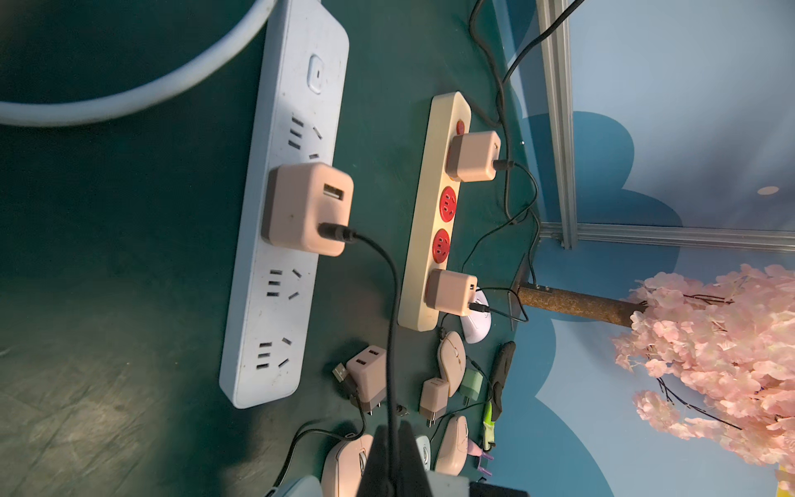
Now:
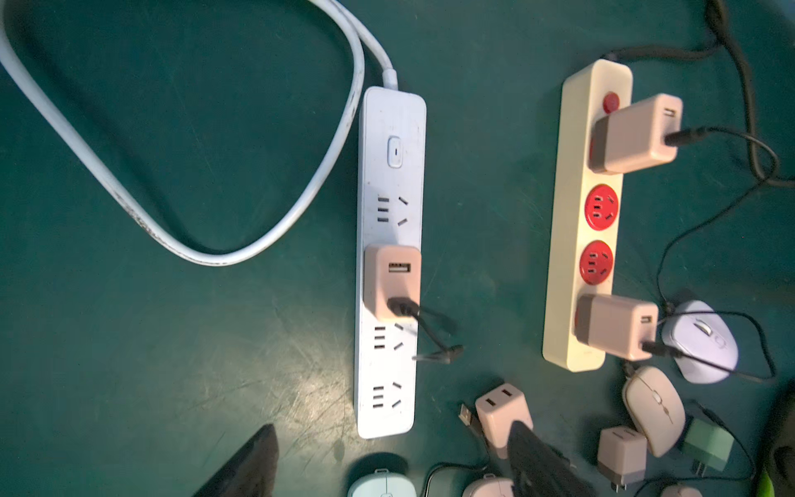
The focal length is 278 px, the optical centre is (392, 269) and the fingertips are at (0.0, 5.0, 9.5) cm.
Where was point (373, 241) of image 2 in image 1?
[285, 163]
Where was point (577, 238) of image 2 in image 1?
[433, 224]
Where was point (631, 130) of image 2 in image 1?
[475, 150]
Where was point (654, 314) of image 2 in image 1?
[475, 283]
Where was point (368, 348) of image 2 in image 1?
[259, 294]
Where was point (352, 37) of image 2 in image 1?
out of view
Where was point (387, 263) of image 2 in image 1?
[323, 183]
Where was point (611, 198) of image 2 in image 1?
[453, 199]
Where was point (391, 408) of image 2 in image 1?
[277, 368]
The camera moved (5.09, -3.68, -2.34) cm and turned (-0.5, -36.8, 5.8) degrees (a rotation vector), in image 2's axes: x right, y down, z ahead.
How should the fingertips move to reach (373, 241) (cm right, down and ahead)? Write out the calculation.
In image 1: (285, 163)
Lens distortion: small
With the camera's turn undone = (285, 163) rotated by (0.5, 36.8, -5.8) degrees = (460, 166)
Shift in x = 460 - 373 = 87 px
Pixels from centre = 460 - 392 = 68 px
Depth = (focal length × move right - pixels from centre × move ahead) / shift = (278 × 5.09 - 68 × (-2.34)) / 87 = (1415.02 - (-159.12)) / 87 = 1574.14 / 87 = 18.1 cm
Right of the camera = (x - centre x) × depth / focal length = (373 - 392) × 18.1 / 278 = -1.2 cm
Down from the camera = (y - centre y) × depth / focal length = (241 - 269) × 18.1 / 278 = -1.8 cm
From the fingertips = (right, down, depth) - fingertips = (-1.2, -1.8, 18.1) - (0.0, 5.0, 9.5) = (-1.2, -6.8, 8.6) cm
Between the fingers? no
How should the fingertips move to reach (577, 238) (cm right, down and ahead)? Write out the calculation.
In image 1: (433, 224)
Lens distortion: small
With the camera's turn undone = (433, 224) rotated by (0.5, 36.8, -5.8) degrees = (663, 186)
Shift in x = 663 - 577 = 86 px
Pixels from centre = 663 - 392 = 271 px
Depth = (focal length × move right - pixels from centre × move ahead) / shift = (278 × 5.09 - 271 × (-2.34)) / 86 = (1415.02 - (-634.14)) / 86 = 2049.16 / 86 = 23.8 cm
Right of the camera ≈ 15.9 cm
Down from the camera ≈ -2.5 cm
From the fingertips = (right, down, depth) - fingertips = (15.9, -2.5, 23.8) - (0.0, 5.0, 9.5) = (15.9, -7.5, 14.3) cm
Between the fingers? no
